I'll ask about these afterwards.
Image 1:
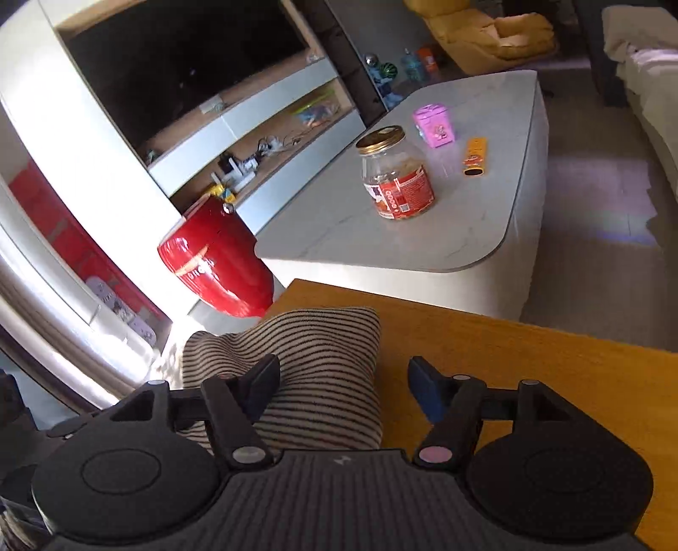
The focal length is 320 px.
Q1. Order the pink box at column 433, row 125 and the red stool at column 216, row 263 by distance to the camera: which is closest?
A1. Closer: the pink box

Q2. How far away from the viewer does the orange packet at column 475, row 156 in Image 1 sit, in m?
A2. 0.531 metres or so.

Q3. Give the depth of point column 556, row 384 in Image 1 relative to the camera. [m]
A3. 0.137 metres, roughly.

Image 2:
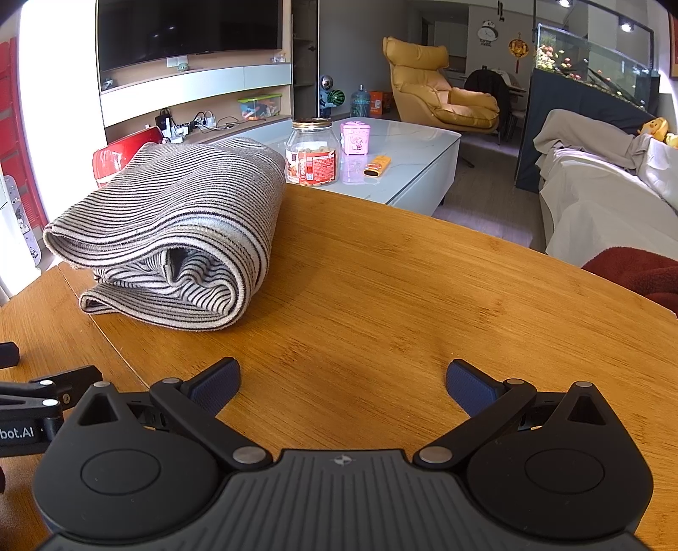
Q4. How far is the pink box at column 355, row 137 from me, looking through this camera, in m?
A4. 0.825 metres from the camera.

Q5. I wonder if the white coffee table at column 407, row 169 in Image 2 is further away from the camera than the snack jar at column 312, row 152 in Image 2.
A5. Yes.

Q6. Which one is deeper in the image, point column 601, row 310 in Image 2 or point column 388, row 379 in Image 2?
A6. Point column 601, row 310 in Image 2, I'd say.

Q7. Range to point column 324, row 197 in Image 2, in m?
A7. I'd say 0.325 metres.

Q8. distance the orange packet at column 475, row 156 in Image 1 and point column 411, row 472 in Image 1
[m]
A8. About 0.609 metres.

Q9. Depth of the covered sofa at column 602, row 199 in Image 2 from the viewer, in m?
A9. Maybe 0.665 metres.

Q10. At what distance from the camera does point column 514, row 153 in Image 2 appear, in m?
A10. That's 2.704 metres.

